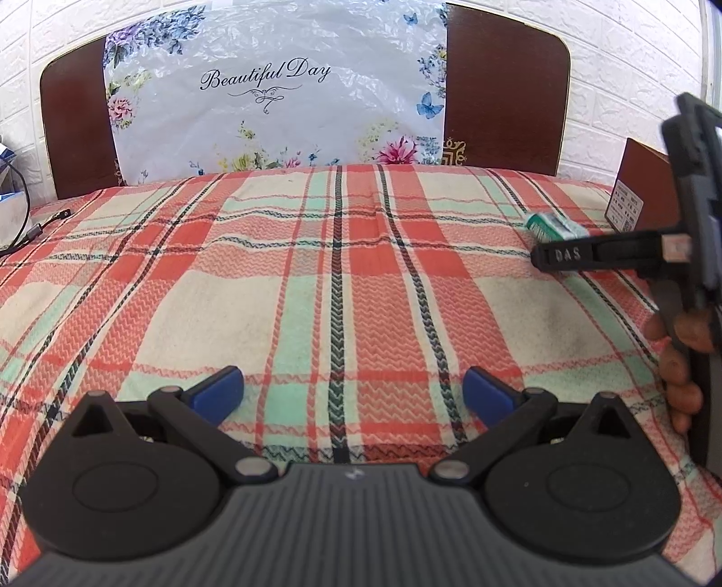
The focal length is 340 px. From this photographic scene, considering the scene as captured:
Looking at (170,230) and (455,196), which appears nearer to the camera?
(170,230)

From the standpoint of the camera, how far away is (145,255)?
23.0 centimetres

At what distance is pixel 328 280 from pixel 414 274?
54 mm

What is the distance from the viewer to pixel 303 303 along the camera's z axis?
0.621 feet

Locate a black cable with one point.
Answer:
(36, 230)

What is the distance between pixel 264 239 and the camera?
24.7 cm

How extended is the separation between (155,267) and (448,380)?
208 millimetres

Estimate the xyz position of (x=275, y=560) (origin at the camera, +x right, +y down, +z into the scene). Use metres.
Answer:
(-0.012, 0.041, 0.038)

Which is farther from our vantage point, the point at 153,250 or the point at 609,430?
the point at 153,250

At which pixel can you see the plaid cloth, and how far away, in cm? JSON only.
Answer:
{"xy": [316, 271], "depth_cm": 21.3}

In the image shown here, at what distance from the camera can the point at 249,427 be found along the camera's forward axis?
0.125 metres

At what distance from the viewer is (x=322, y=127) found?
15.66 inches

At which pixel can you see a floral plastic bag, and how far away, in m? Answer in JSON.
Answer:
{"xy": [271, 90], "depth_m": 0.362}

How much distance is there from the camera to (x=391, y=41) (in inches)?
13.18

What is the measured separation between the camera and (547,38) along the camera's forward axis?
32.1 centimetres

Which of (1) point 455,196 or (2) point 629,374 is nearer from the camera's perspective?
(2) point 629,374

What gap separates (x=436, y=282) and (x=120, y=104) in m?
0.474

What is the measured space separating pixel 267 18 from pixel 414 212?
0.311m

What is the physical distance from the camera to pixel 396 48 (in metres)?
0.341

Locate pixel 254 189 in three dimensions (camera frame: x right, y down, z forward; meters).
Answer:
(-0.100, -0.105, 0.329)
